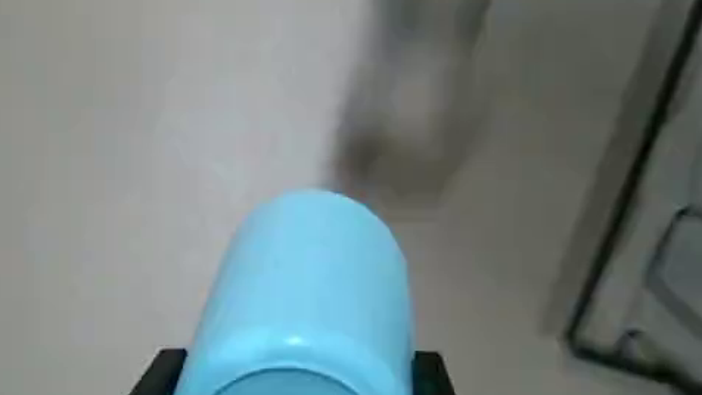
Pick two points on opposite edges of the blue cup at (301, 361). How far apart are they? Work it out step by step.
Physical size ≈ 4.9 cm
Opposite edges: (186, 361), (410, 361)
Apparent size = 410 - 186 = 224 px
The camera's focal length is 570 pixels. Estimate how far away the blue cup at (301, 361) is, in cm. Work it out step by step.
Depth = focal length × physical size / apparent size = 570 × 4.9 / 224 = 12.5 cm
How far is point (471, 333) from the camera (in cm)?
34.4
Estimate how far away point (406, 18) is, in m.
0.312
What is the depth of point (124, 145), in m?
0.343
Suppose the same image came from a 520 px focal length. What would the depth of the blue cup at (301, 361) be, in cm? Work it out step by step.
Depth = focal length × physical size / apparent size = 520 × 4.9 / 224 = 11.4 cm
